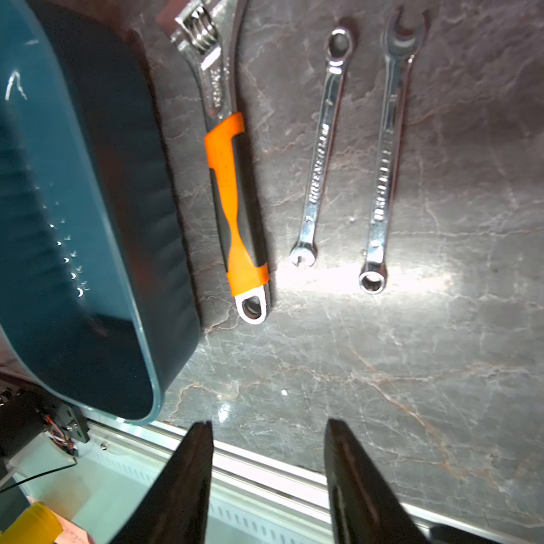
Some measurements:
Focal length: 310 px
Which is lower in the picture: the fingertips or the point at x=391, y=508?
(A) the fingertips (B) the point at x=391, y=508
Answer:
B
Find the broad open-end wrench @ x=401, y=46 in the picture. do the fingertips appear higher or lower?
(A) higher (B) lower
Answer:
B
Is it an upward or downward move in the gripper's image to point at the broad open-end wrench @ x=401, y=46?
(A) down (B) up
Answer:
B
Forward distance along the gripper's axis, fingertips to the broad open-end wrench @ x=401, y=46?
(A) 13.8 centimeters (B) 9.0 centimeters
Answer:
B
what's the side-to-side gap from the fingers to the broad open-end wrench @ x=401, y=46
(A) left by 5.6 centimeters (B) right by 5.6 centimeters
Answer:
B
